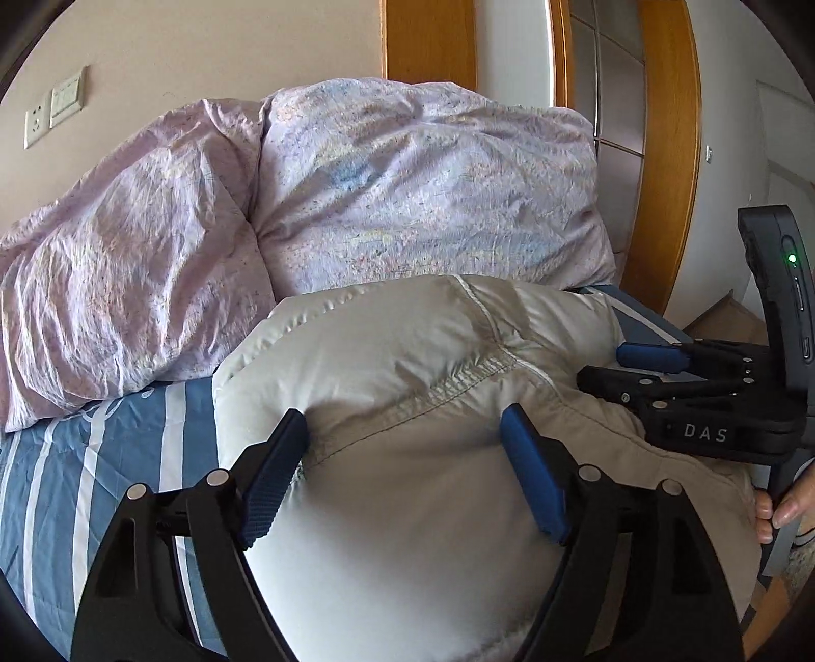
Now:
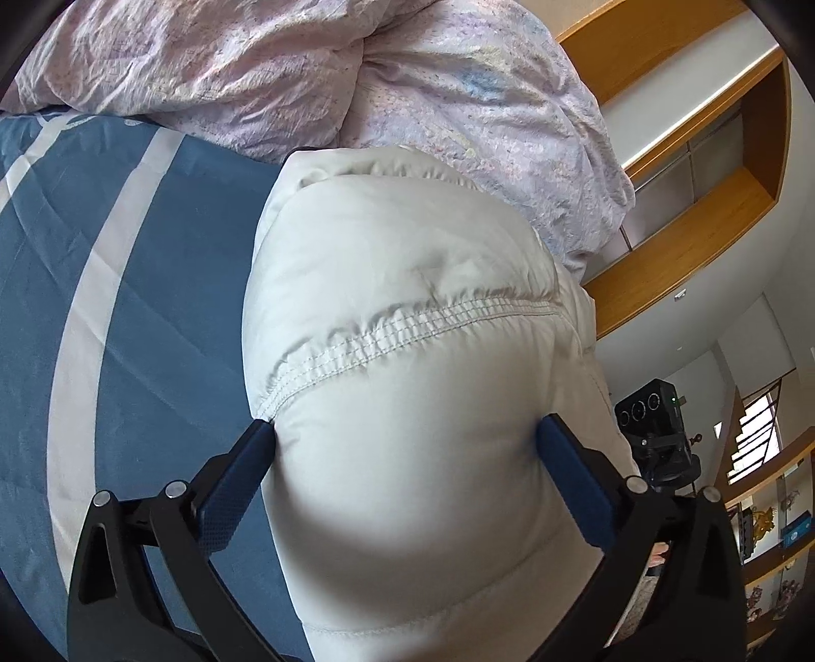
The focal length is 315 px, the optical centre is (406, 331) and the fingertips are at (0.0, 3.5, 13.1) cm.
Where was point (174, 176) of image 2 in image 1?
[192, 419]
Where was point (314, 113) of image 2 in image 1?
[248, 314]
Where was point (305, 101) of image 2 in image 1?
[235, 311]
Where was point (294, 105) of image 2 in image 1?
[230, 321]
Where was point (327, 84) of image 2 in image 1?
[239, 287]
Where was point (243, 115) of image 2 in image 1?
[206, 349]
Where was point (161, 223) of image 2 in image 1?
[196, 459]
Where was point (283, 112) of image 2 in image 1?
[228, 330]
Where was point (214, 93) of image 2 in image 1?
[176, 350]
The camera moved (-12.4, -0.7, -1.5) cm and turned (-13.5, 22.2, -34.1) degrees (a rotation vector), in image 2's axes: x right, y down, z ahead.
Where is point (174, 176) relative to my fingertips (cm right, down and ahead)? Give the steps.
Same point in image 1: (192, 419)
Lens distortion: too large to triangulate
Estimated depth ≈ 16.7 cm
Right of the camera ≈ -17.4 cm
Down from the camera ≈ -11.6 cm
Offset = (right, down, depth) − fingertips = (-17.4, -11.6, 16.7) − (0.0, 3.5, 13.1) = (-17.4, -15.1, 3.6) cm
Between the fingers? no
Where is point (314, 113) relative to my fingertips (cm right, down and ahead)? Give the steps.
Same point in image 1: (248, 314)
Lens distortion: noticeable, but triangulation still works here
With the camera's turn undone = (248, 314) rotated by (13.5, -22.2, 34.1) degrees = (115, 48)
Shift in x = 115 − 314 = -199 px
Pixels from centre = 115 − 406 = -291 px
Depth = (focal length × move right − pixels from centre × move ahead) / shift = (315 × (-12.4) − (-291) × (-1.5)) / (-199) = (-3906 − 436.5) / (-199) = -4342.5 / (-199) = 21.8 cm
Right of the camera ≈ -8.1 cm
Down from the camera ≈ -19.0 cm
Offset = (right, down, depth) − fingertips = (-8.1, -19.0, 21.8) − (0.0, 3.5, 13.1) = (-8.1, -22.5, 8.7) cm
Between the fingers? no
